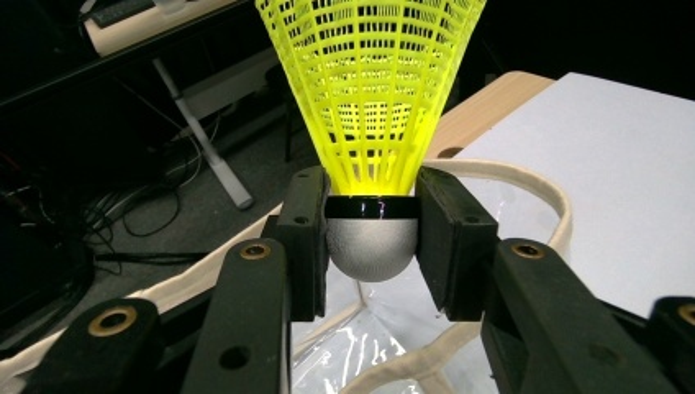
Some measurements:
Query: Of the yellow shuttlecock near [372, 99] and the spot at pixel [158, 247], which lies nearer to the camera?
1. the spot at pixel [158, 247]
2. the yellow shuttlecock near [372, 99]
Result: 2
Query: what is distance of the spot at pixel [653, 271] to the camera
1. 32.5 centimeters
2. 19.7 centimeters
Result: 1
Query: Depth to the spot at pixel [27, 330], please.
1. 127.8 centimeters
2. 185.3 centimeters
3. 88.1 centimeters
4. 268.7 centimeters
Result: 1
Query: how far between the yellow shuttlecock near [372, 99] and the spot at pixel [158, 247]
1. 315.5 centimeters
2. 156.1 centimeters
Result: 2
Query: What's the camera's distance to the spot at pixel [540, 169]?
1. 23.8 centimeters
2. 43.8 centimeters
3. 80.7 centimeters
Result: 2
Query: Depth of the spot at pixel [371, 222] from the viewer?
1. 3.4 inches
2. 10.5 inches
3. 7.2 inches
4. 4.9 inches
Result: 1
